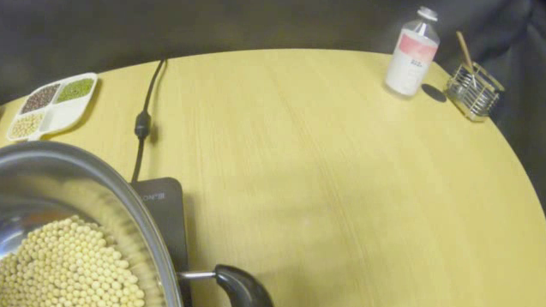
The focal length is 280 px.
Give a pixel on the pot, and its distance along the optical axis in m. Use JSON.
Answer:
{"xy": [3, 188], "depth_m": 0.139}

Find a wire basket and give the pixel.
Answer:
(473, 92)

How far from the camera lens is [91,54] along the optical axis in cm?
38.5

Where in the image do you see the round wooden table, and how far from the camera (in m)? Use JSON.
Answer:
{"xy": [346, 213], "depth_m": 0.282}

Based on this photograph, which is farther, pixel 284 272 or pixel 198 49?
pixel 198 49

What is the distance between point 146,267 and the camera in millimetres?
148

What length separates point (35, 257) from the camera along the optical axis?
0.480 ft

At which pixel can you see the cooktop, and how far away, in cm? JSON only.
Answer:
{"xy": [166, 205], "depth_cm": 21.2}

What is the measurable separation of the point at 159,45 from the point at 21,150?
1.256 ft

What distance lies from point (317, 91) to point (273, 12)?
192mm

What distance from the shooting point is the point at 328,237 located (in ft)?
0.86

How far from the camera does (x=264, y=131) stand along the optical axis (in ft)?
1.16

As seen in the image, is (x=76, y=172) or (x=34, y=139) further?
(x=34, y=139)

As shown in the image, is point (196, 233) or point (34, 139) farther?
point (34, 139)

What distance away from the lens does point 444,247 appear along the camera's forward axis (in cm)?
26.7

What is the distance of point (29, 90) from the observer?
36.5 cm

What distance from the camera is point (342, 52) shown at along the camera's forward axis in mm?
555

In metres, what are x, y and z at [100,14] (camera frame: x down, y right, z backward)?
(-0.278, -0.251, -0.332)

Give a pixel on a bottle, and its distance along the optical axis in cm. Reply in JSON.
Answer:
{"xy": [412, 51], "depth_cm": 37.7}

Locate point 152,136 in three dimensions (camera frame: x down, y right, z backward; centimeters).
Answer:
(-2.9, -15.4, -33.2)

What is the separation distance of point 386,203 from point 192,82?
34.4 cm

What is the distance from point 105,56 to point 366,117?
45.3cm
